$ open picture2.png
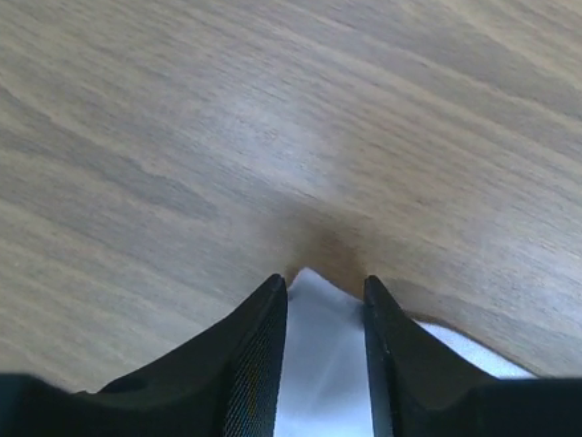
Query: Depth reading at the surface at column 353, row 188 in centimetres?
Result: 15.2 centimetres
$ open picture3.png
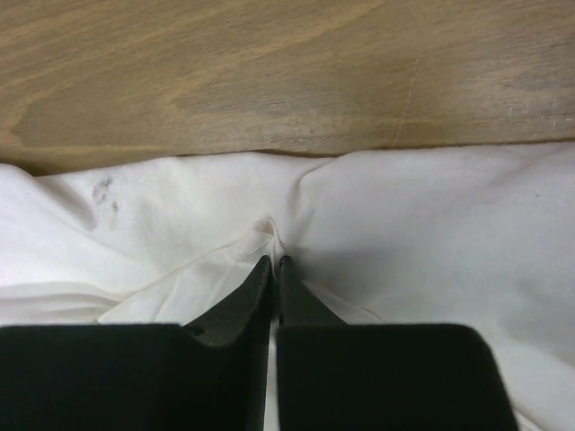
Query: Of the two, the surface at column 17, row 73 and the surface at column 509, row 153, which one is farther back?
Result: The surface at column 17, row 73
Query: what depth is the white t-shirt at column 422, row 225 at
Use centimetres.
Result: 13.6 centimetres
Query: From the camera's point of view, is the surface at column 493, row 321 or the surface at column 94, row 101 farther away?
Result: The surface at column 94, row 101
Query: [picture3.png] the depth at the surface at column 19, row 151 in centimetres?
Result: 19.5 centimetres
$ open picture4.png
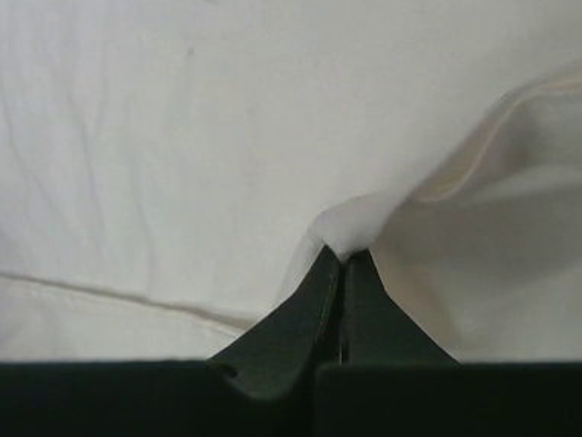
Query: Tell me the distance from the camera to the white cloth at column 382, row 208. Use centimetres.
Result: 20.0 centimetres
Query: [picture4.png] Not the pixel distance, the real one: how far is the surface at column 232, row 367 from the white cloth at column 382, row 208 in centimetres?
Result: 13.0 centimetres
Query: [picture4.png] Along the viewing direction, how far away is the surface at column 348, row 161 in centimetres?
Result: 21.2 centimetres
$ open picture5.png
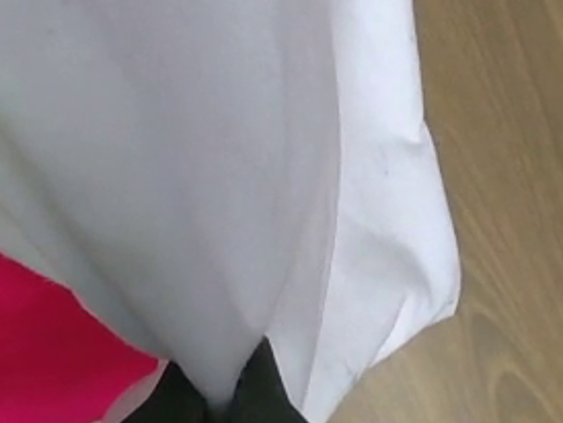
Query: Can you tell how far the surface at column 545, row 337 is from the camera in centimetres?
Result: 37.9 centimetres
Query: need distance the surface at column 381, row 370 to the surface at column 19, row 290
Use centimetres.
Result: 16.5 centimetres
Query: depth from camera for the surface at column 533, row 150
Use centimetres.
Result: 35.4 centimetres
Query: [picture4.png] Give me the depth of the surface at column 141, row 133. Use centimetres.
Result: 28.7 centimetres
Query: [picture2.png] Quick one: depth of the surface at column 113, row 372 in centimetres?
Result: 17.0 centimetres
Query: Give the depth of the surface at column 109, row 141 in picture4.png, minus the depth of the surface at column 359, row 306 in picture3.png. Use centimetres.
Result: 15.4 centimetres
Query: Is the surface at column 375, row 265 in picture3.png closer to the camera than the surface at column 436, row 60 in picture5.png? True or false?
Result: True
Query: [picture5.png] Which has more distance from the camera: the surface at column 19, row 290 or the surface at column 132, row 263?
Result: The surface at column 19, row 290
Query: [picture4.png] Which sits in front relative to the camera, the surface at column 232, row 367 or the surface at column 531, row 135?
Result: The surface at column 232, row 367
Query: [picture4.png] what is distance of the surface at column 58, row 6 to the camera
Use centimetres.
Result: 29.9 centimetres
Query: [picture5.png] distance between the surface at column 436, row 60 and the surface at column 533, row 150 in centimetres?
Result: 6.1 centimetres
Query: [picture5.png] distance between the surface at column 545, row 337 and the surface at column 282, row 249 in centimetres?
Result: 26.0 centimetres
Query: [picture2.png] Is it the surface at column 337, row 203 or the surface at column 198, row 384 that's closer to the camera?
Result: The surface at column 198, row 384
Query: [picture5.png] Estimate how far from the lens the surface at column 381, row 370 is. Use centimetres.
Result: 36.7 centimetres
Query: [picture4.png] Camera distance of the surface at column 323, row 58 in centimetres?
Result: 20.5 centimetres
